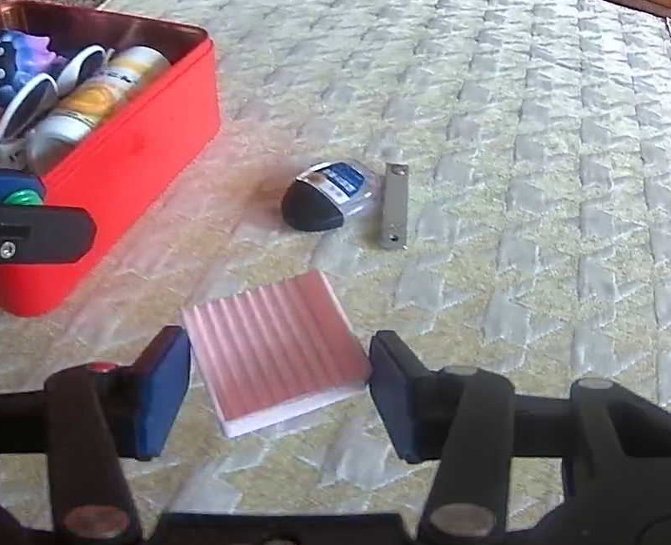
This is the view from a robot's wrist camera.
Question: Depth reading at the spot at (82, 22)?
Answer: 357 millimetres from the camera.

Question: Tell me: the spot at (170, 60) or the spot at (127, 322), which is nearer the camera?
Answer: Pretty sure it's the spot at (127, 322).

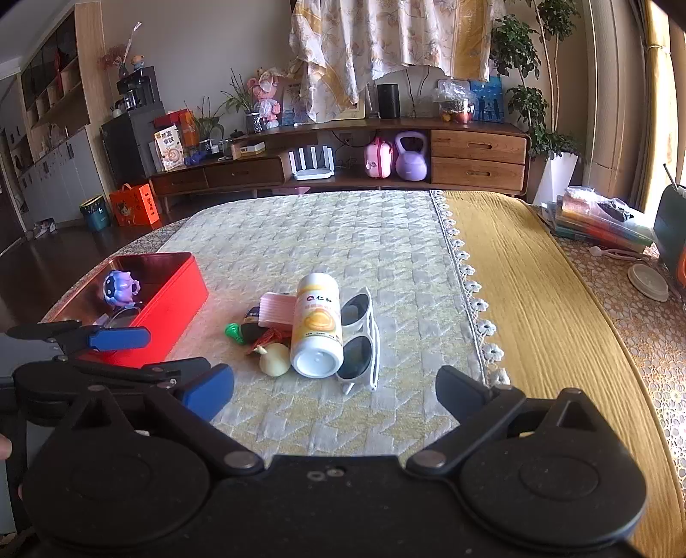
Question: Depth reading at the spot at (186, 131)?
Answer: 1979 millimetres from the camera.

Question: Tell me: the spot at (218, 541) or the spot at (105, 198), which is nearer the camera?
Answer: Pretty sure it's the spot at (218, 541).

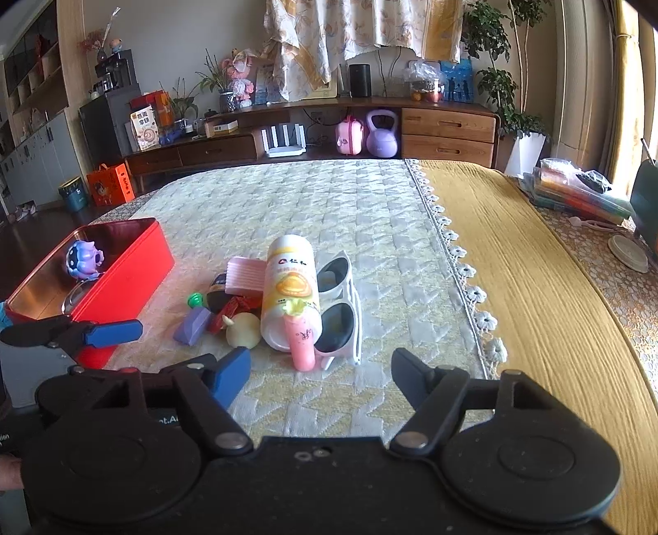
Question: Depth reading at the spot at (447, 82)?
Answer: 1360 millimetres from the camera.

Question: Tell me: the spot at (100, 201) or the spot at (267, 266), which is nearer the camera?
Answer: Pretty sure it's the spot at (267, 266).

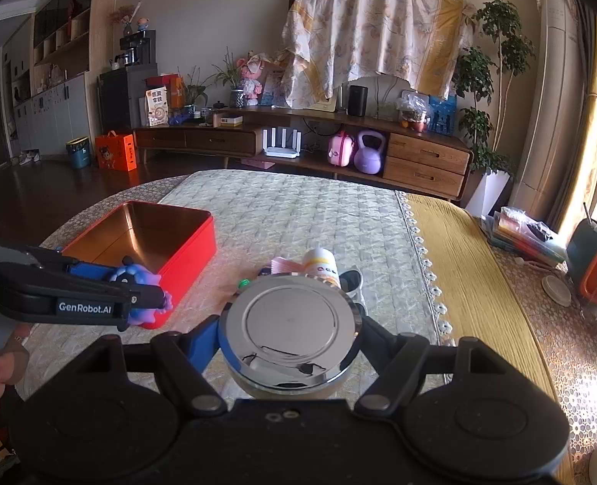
Question: Depth reading at the spot at (194, 68)?
Answer: 1917 millimetres from the camera.

Question: Tell me: the spot at (76, 178) or the spot at (461, 427), which is nearer the camera?
Answer: Pretty sure it's the spot at (461, 427).

